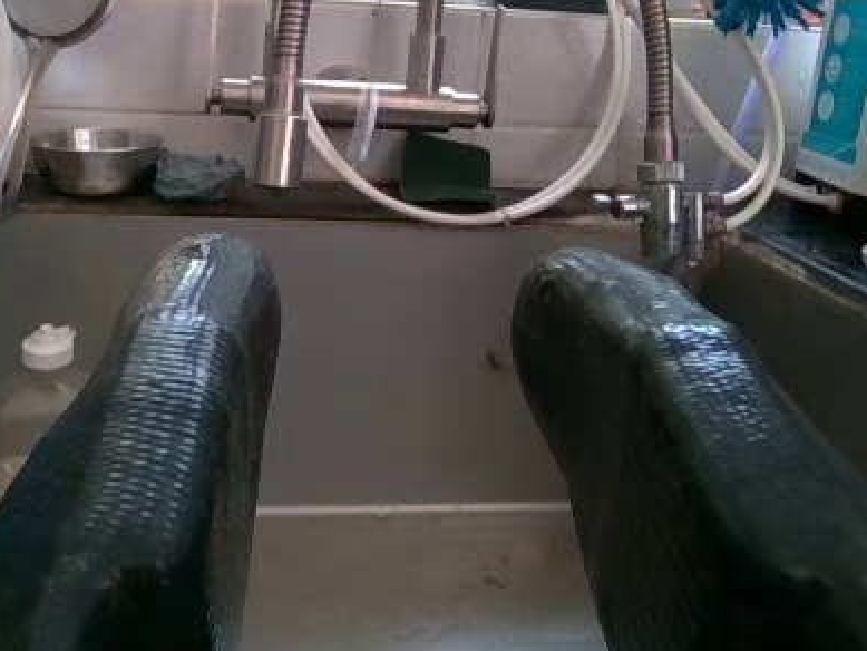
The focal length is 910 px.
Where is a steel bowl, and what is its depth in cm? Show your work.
Pixel: (83, 159)
Opposite edges: (36, 161), (154, 161)
Span in pixels = 154 - 36 = 118 px
True span: about 7.2 cm
Depth = focal length * true span / span in pixels = 910 * 7.2 / 118 = 55.5 cm
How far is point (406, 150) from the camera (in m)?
0.62
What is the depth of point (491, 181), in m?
0.62
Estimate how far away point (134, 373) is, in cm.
6.9
